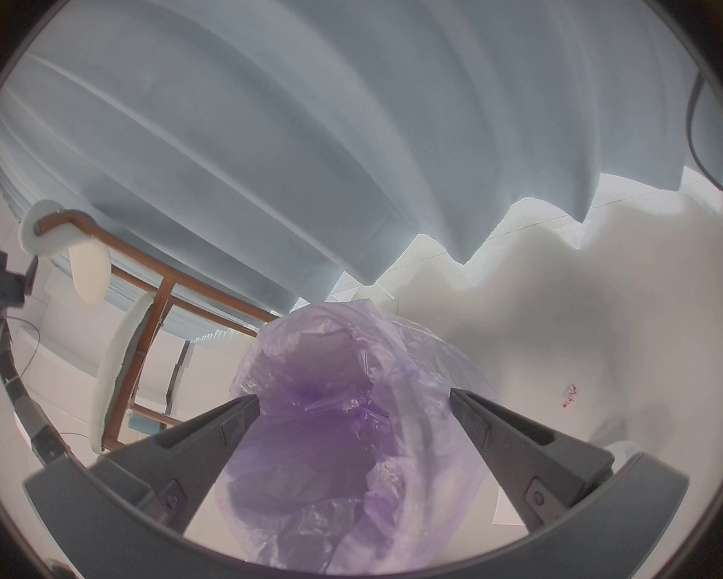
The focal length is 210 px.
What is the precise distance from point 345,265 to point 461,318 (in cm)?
24.1

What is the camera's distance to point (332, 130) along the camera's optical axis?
0.887 ft

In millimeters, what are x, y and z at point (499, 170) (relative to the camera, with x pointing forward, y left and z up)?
(269, -222, 192)

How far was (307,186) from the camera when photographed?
31.1 cm

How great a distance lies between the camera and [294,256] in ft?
1.593

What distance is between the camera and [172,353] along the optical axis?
2.657 metres

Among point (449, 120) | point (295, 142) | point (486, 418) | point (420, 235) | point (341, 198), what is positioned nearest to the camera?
point (486, 418)

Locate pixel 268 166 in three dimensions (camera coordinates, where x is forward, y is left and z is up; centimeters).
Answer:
(26.9, 13.8, 18.6)

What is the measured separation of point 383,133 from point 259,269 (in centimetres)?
39.7

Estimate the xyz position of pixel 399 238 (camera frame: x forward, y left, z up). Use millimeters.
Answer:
(434, -80, 110)

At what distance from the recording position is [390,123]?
0.182 m

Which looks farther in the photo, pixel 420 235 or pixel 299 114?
pixel 420 235

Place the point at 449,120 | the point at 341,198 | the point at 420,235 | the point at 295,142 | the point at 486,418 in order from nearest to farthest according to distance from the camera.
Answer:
the point at 486,418 < the point at 449,120 < the point at 295,142 < the point at 341,198 < the point at 420,235

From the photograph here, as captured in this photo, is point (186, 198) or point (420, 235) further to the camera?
point (420, 235)

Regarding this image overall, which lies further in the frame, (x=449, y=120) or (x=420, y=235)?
(x=420, y=235)

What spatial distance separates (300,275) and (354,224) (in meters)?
0.215

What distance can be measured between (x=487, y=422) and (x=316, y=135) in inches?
14.62

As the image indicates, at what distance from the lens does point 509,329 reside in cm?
26.6

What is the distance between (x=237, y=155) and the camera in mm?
240

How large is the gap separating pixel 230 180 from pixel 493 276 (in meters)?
0.443

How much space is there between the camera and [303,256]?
49.3cm

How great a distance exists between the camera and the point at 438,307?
0.365 meters

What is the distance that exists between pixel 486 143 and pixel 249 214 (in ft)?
1.456
